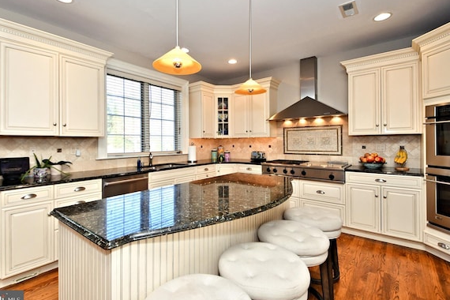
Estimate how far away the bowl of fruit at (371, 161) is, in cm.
310.6
